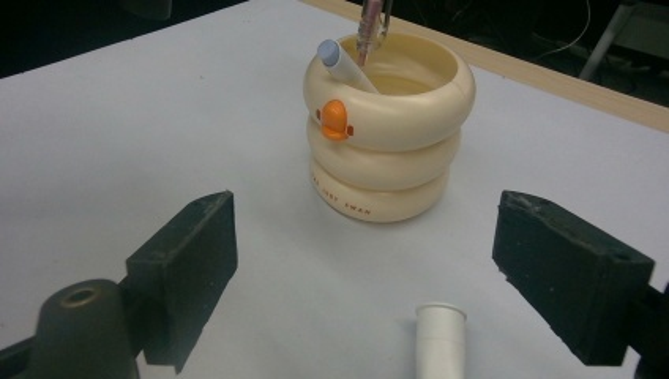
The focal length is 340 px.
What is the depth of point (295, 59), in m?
0.408
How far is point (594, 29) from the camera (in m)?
1.354
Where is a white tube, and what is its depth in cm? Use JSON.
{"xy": [439, 333], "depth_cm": 16.4}
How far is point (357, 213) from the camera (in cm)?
22.5
